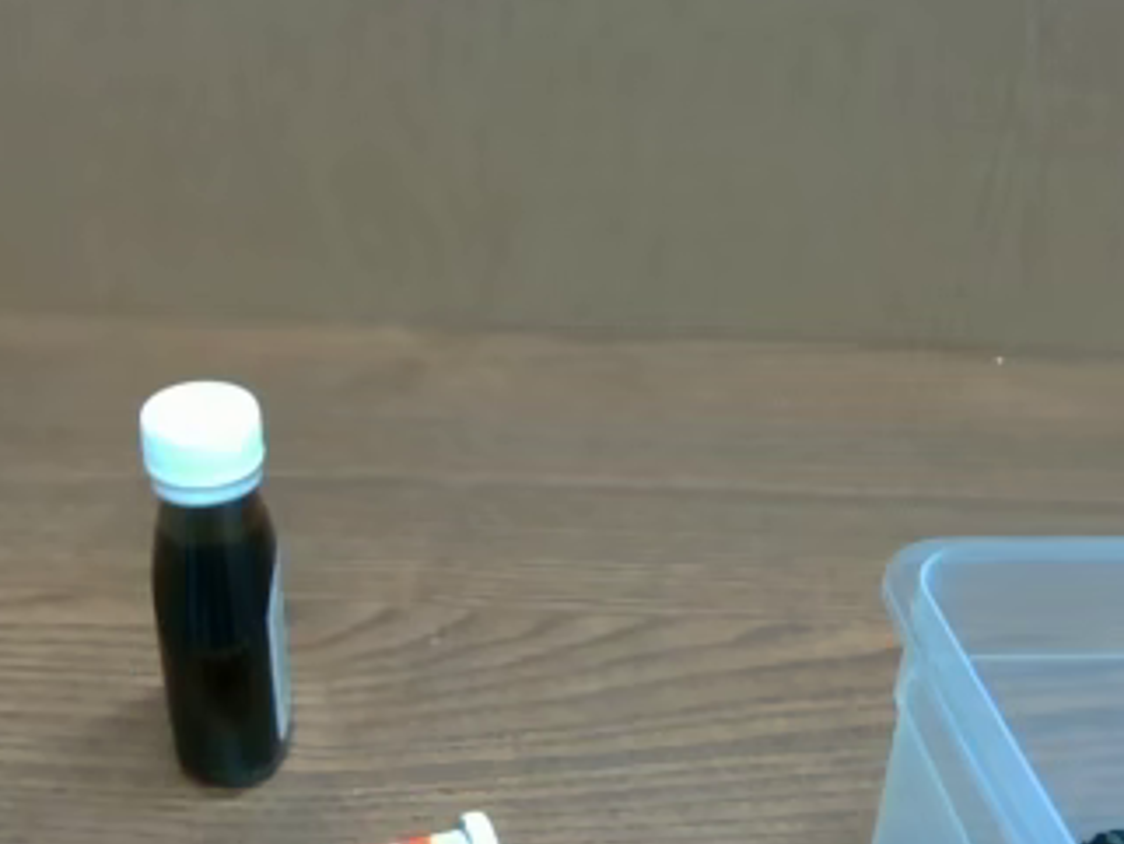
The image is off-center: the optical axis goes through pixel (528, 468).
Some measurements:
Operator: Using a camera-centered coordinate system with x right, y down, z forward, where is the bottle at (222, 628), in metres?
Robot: (-0.080, 0.041, 0.298)
